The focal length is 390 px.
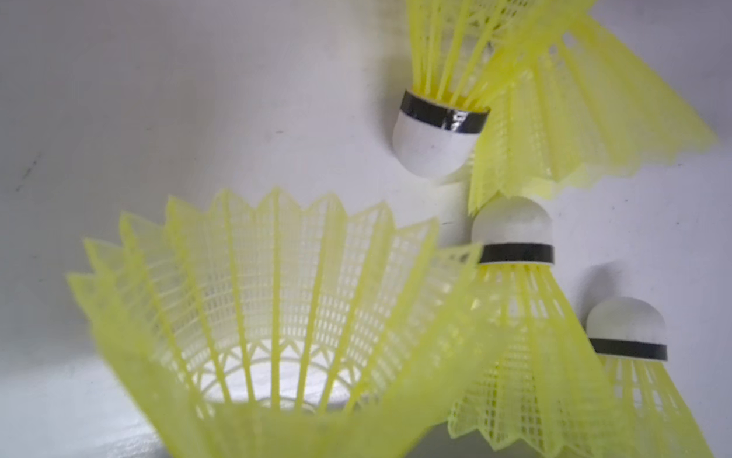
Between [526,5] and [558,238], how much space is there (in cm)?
10.4

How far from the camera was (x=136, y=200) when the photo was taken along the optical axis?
0.107 meters

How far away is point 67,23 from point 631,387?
0.231 metres

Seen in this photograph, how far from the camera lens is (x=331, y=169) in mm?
135

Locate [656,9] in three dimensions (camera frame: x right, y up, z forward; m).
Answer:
(0.114, 0.083, 0.196)

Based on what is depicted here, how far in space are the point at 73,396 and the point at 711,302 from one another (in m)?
0.292

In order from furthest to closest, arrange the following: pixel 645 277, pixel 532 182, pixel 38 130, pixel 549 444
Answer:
pixel 645 277, pixel 532 182, pixel 549 444, pixel 38 130

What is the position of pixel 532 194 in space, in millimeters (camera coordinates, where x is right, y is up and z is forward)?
(64, 12, 177)

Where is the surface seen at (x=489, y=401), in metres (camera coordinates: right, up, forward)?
(0.037, -0.052, 0.132)

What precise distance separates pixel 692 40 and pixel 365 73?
0.155 m

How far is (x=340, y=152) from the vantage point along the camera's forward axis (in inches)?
5.38

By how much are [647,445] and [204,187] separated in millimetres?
188

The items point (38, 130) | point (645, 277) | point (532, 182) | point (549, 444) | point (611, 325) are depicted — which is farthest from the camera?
point (645, 277)

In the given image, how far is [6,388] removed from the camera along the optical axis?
94mm

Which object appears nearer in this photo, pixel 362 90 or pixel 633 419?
pixel 362 90

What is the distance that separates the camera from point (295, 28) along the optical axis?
12.5cm

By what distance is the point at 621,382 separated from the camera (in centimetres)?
18.0

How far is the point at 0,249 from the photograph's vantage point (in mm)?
91

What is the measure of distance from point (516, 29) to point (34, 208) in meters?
0.138

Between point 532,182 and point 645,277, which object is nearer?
point 532,182

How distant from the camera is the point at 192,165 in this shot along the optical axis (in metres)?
0.114

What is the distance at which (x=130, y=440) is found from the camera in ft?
0.367

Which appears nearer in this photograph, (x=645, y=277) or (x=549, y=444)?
(x=549, y=444)
